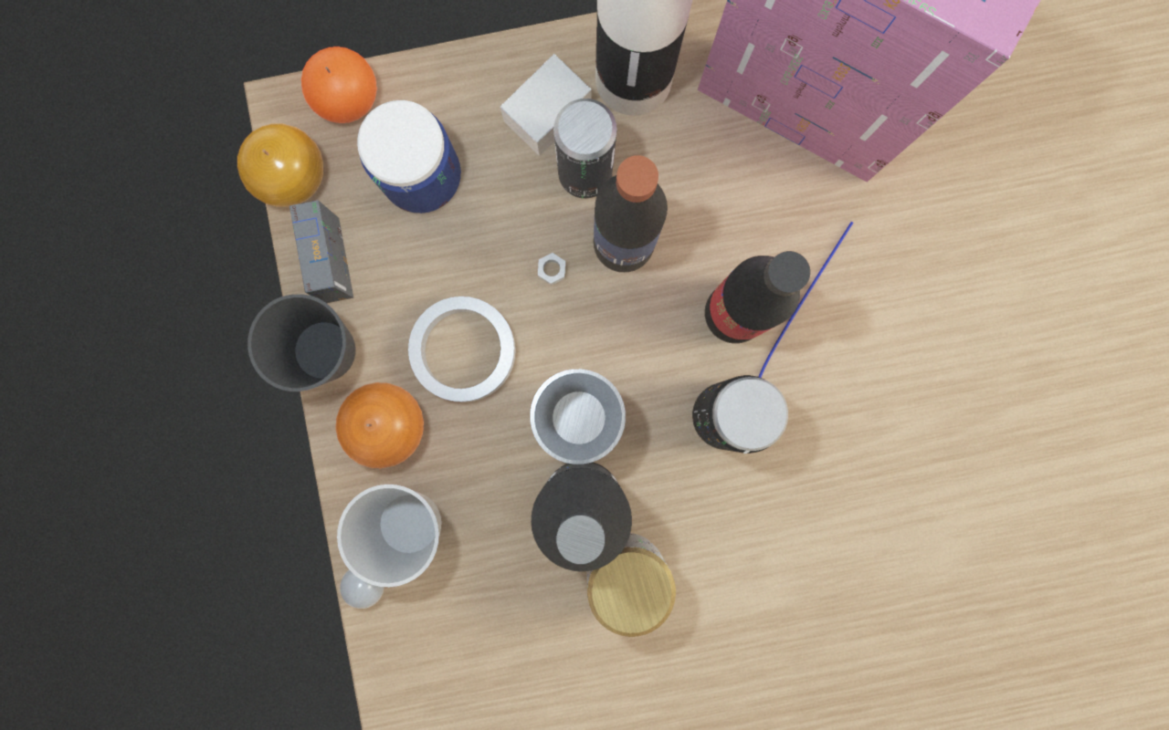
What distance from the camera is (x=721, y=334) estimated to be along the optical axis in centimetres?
83.7

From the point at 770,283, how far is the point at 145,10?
1451mm

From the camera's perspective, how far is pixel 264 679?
152.2cm

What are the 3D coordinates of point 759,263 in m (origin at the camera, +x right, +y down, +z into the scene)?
(0.138, -0.080, 0.704)

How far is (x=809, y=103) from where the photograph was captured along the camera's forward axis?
786mm

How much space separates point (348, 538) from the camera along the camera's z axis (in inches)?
30.50

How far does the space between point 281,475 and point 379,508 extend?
2.577 ft

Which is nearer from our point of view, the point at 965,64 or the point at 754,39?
the point at 965,64

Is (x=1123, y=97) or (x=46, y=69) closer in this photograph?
(x=1123, y=97)

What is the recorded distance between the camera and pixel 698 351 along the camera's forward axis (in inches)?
34.09

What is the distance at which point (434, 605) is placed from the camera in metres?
0.849

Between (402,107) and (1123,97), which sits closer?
(402,107)

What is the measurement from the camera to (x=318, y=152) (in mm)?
838

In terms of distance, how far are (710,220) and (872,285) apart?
169 mm

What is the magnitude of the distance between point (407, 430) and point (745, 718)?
41.6 cm

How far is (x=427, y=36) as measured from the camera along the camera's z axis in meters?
1.600

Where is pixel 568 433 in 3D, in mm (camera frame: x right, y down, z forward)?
(-15, 66, 856)
